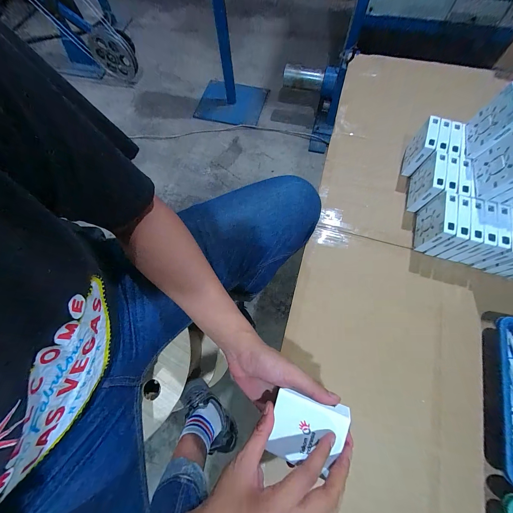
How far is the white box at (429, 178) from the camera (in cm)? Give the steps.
Edge pixels: (447, 162), (405, 204)
True size ≈ 12.0 cm
Apparent size = √((447 − 405)² + (204 − 162)²) = 59 px
Focal length ≈ 230 px
Depth = focal length × true size / apparent size = 230 × 12.0 / 59 = 46.8 cm
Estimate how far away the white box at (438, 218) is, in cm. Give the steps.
Edge pixels: (457, 195), (413, 249)
True size ≈ 13.3 cm
Apparent size = √((457 − 413)² + (249 − 195)²) = 70 px
Depth = focal length × true size / apparent size = 230 × 13.3 / 70 = 43.7 cm
